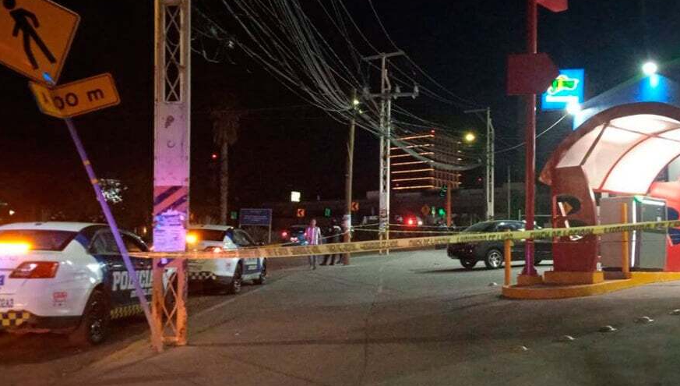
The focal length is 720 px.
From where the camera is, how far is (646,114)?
11466mm

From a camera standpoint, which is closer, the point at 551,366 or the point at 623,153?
the point at 551,366

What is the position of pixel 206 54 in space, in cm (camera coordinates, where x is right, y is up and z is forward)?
(-274, 284, 1488)

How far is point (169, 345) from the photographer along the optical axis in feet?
29.1

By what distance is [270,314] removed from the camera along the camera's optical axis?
11.7 m

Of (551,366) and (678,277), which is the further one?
(678,277)

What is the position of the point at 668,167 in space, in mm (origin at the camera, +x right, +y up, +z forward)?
(8495, 659, 18151)

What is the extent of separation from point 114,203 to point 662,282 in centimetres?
3899

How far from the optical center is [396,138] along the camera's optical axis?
34.5 m

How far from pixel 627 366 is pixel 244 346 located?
174 inches

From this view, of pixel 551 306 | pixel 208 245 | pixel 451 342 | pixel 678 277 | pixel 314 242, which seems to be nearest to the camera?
pixel 451 342

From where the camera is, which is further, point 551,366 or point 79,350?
point 79,350

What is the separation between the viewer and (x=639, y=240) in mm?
14086

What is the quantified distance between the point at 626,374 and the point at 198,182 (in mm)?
42739

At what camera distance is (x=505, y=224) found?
2257 centimetres

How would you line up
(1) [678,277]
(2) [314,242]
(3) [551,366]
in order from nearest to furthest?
(3) [551,366], (1) [678,277], (2) [314,242]

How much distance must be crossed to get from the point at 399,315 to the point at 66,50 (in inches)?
234

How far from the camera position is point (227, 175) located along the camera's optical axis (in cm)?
4048

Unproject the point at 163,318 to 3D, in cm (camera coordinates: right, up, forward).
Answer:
(-239, -169, 995)

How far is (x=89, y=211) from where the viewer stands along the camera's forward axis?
39.0 meters

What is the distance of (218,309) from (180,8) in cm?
567

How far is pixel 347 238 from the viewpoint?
2981cm

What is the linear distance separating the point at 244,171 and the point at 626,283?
48.1 m
